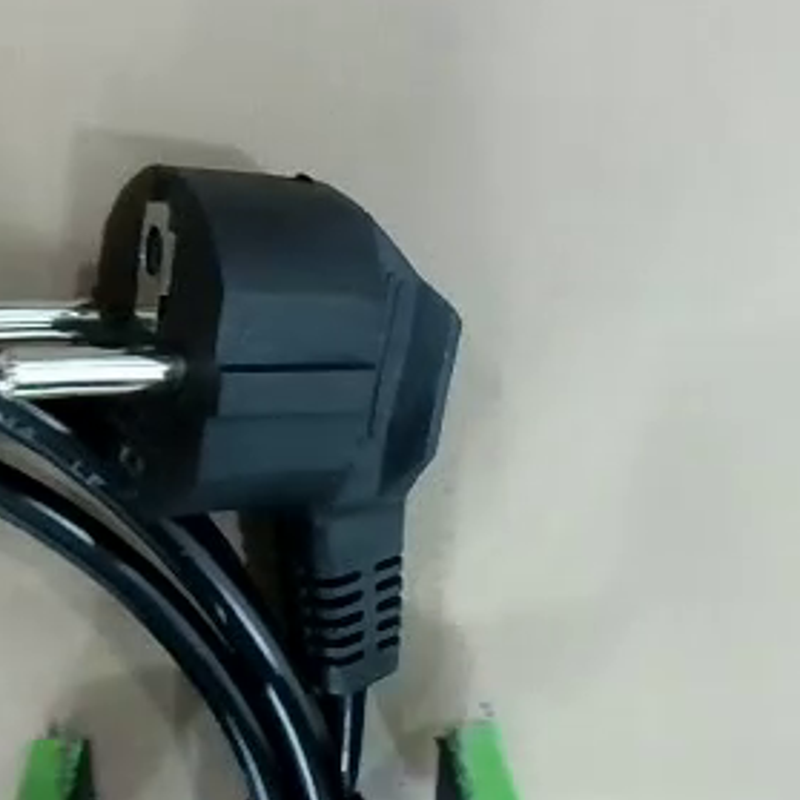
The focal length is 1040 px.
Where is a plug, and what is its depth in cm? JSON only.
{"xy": [262, 351], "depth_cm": 9.6}
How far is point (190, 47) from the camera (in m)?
0.12
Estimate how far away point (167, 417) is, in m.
0.10
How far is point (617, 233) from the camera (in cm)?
12.8
